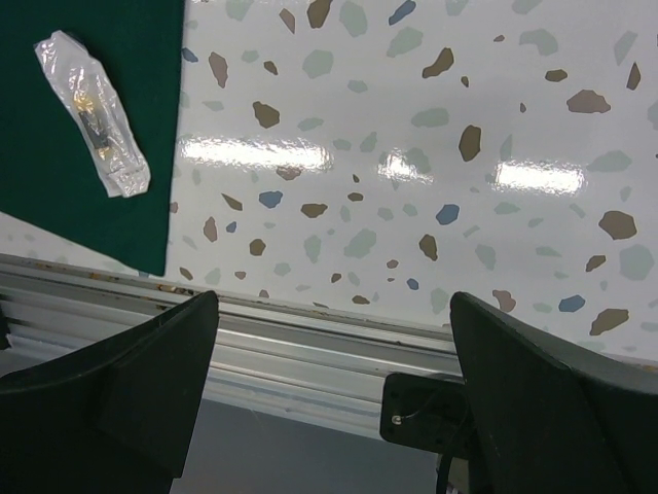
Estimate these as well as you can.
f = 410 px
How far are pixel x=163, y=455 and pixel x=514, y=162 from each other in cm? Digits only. 22.3
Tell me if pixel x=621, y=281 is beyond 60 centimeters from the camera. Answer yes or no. No.
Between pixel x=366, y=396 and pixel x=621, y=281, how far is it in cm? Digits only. 20.6
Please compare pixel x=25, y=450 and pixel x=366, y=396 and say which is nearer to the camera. pixel x=25, y=450
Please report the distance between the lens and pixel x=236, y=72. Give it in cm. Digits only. 25.2
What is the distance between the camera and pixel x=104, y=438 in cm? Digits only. 7.7
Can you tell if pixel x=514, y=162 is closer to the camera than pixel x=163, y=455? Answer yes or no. No.
